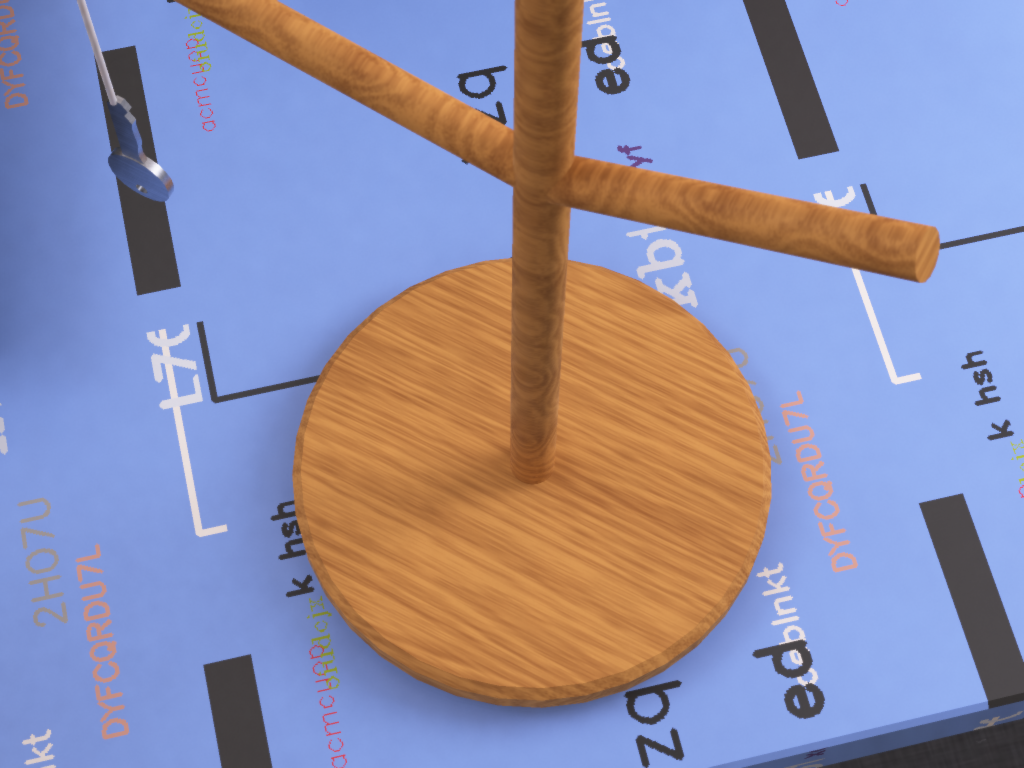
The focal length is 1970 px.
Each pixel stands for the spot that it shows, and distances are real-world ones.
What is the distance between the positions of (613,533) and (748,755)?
0.079 meters

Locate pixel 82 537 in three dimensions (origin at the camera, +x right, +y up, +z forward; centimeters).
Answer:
(-13.7, -4.9, 63.0)

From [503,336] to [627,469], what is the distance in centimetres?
6.1

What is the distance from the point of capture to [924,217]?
68.1cm

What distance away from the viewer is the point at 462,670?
59.7 cm

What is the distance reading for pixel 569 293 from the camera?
0.652 m

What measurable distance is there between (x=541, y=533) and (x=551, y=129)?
0.208 m

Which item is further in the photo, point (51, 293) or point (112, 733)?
point (51, 293)

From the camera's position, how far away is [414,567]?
2.005 ft

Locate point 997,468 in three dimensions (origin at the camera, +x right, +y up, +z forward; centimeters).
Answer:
(15.8, -2.7, 64.1)

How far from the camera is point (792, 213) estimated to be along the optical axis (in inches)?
16.74

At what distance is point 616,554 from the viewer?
0.613 m

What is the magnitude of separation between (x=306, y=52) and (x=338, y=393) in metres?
0.190

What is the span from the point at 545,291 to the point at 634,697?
16.2 cm

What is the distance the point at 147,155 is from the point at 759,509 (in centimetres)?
24.8

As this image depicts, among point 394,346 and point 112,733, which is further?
point 394,346

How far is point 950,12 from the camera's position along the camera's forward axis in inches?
28.24

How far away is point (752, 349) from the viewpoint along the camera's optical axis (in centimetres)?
65.9

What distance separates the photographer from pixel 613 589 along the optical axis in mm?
609

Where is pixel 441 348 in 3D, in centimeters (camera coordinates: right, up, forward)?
(-2.3, 1.2, 64.3)
